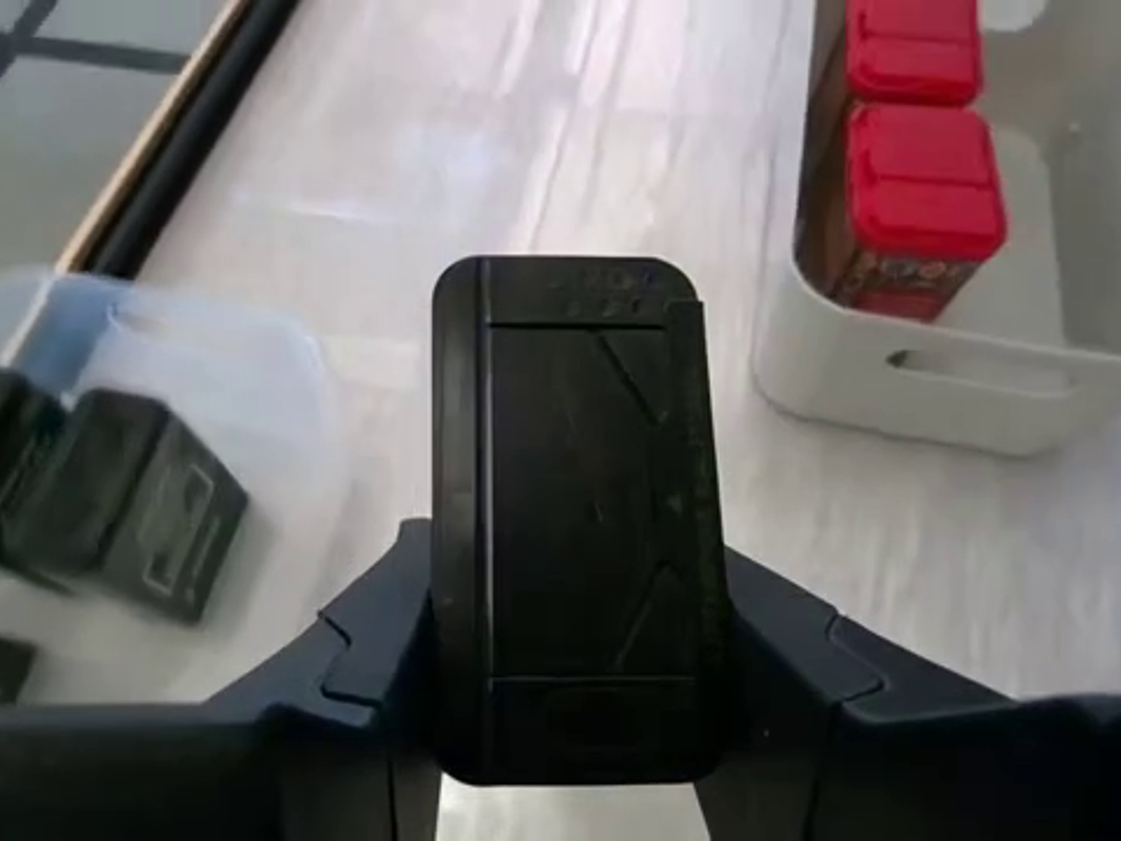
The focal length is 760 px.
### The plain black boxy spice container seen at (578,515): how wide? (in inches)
1.1 in

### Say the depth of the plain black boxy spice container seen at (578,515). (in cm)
Estimated at 7.6 cm.

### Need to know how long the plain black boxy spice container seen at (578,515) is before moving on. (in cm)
About 5.4 cm.

